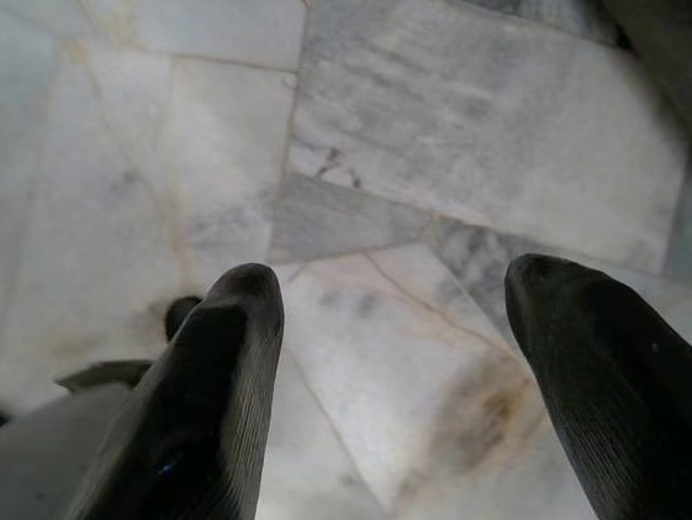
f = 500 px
How far away does the surface at x=231, y=156 sit from the point where this was shot? Report lengths in mm. Digits only. Answer: 641
please estimate depth for the surface at x=453, y=278
Report lengths in mm. Digits only. Answer: 664
How far does the camera sit from the surface at x=273, y=222? Report lengths in mm. Digits only. Answer: 644
Judging from the image, how far is the surface at x=273, y=222 from the surface at x=231, y=156? Report lengths in mm. Digits only. Answer: 102
So how far is the surface at x=505, y=435 from the surface at x=453, y=278? Report lengths in mm. Digits only. Answer: 218
What's the depth to the surface at x=505, y=435? Report lengths in mm. Digits only. Answer: 668
